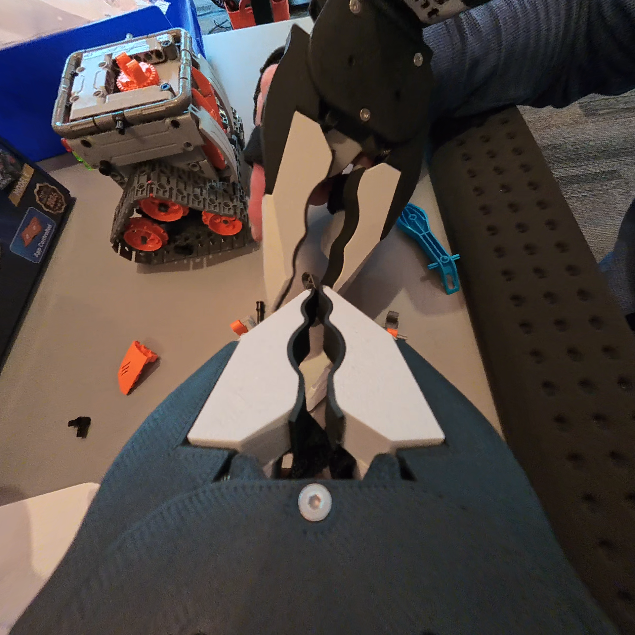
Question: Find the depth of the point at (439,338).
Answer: 21.7 cm

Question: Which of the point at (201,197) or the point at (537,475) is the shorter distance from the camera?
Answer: the point at (537,475)

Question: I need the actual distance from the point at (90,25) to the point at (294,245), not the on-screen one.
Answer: 31.7 cm

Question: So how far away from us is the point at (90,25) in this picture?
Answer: 24.4 cm

